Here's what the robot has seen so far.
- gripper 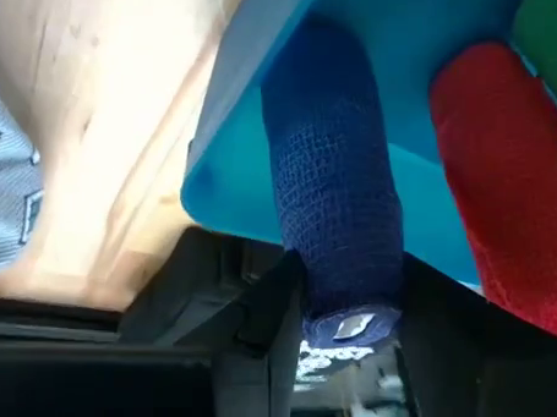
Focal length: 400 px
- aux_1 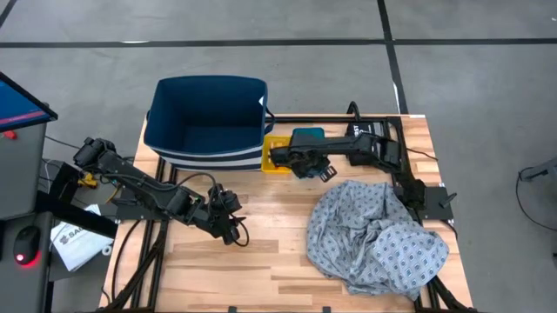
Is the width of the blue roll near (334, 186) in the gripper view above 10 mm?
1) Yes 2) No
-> 1
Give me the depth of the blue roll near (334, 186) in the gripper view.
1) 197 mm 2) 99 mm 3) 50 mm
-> 2
